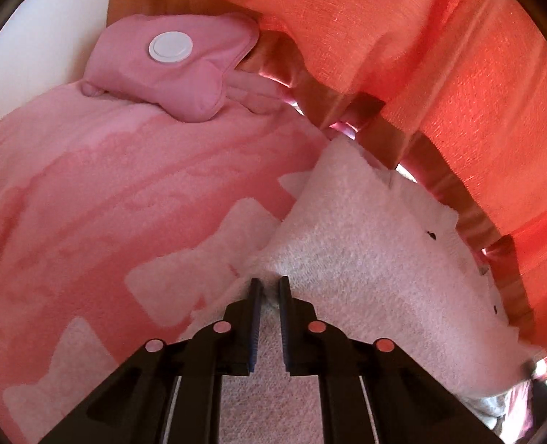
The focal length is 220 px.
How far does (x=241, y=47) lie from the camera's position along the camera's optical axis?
19.3cm

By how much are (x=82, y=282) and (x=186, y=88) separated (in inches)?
7.67

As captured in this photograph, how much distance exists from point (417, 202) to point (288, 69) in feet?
0.753

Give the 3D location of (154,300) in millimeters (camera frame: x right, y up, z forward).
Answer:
(-65, -42, 104)

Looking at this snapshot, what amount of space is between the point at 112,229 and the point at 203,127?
5.28 inches

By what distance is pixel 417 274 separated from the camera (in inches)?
6.15

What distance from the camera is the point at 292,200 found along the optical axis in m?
0.189

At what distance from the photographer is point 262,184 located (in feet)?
0.611

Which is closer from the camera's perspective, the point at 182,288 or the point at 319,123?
the point at 182,288

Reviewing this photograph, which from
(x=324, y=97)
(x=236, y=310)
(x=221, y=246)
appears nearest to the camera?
(x=236, y=310)

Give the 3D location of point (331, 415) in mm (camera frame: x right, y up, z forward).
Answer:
(16, -50, 40)

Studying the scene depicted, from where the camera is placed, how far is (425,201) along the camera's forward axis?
24.0 centimetres

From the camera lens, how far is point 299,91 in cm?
24.5

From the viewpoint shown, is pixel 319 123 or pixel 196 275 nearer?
pixel 196 275

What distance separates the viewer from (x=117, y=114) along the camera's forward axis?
0.543 ft

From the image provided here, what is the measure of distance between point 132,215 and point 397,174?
0.276m

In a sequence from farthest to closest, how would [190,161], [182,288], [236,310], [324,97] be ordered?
1. [324,97]
2. [190,161]
3. [182,288]
4. [236,310]

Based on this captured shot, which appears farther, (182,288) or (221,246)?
(221,246)

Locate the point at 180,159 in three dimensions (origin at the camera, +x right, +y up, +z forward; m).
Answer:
(-0.076, 0.053, 0.168)

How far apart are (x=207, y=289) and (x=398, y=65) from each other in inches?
10.87

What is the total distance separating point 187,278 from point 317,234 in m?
0.082

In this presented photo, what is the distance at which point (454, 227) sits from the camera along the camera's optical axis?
239 millimetres

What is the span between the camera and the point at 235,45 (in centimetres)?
18.8
